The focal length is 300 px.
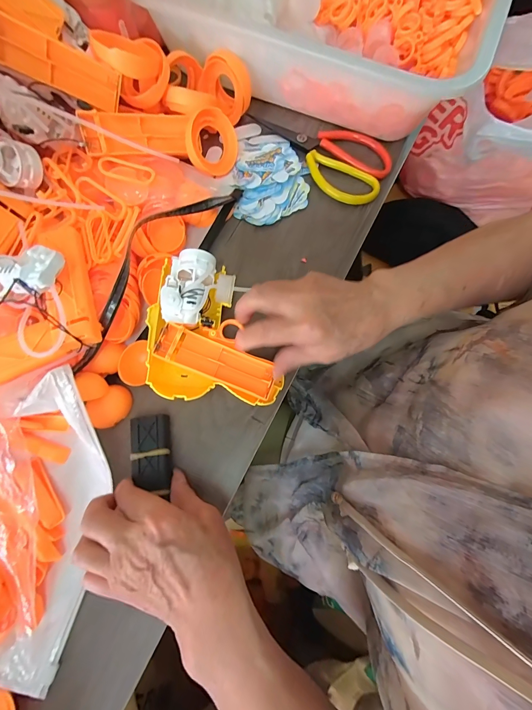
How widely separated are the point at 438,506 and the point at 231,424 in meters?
0.176

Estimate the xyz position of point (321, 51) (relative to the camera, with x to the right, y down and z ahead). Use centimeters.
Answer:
(5.0, -27.4, 27.2)

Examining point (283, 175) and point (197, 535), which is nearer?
point (197, 535)

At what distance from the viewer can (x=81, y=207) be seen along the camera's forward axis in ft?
0.911

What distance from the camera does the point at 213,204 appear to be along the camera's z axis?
0.302 metres

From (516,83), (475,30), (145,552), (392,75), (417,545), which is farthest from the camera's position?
(516,83)

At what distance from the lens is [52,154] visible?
0.304 metres

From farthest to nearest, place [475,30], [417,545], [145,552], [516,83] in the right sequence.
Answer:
[516,83] → [475,30] → [145,552] → [417,545]

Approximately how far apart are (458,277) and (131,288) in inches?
11.72

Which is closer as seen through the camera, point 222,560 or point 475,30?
point 222,560

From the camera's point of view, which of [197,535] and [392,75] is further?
[392,75]

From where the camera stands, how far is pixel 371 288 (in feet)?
0.822

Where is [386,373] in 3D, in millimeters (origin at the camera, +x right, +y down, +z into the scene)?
(126, 19, 314)

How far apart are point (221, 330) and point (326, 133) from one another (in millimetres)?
270

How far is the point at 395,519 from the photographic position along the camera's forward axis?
0.639 feet

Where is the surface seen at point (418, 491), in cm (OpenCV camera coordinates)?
(9.4, 8.4, 18.6)

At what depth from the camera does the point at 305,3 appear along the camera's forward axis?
0.324m

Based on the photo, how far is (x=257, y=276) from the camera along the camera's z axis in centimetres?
32.6

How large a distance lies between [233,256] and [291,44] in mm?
194

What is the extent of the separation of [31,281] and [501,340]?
1.100ft

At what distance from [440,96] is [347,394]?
11.70 inches

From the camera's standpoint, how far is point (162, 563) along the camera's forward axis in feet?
0.654

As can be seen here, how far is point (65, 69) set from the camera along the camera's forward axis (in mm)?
264
